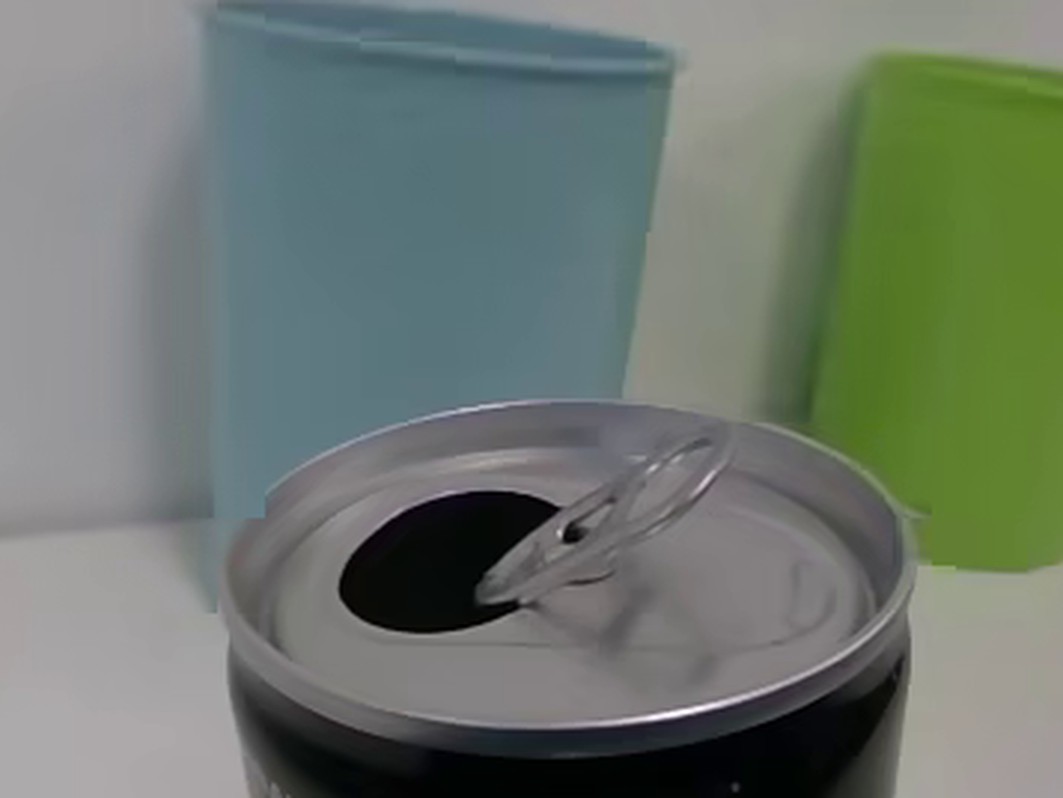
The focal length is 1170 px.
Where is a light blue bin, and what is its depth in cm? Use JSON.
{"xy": [367, 215], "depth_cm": 34.4}
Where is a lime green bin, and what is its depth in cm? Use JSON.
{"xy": [998, 287], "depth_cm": 51.3}
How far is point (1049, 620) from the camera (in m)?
0.519
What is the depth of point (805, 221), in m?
0.607
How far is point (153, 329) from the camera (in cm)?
47.9
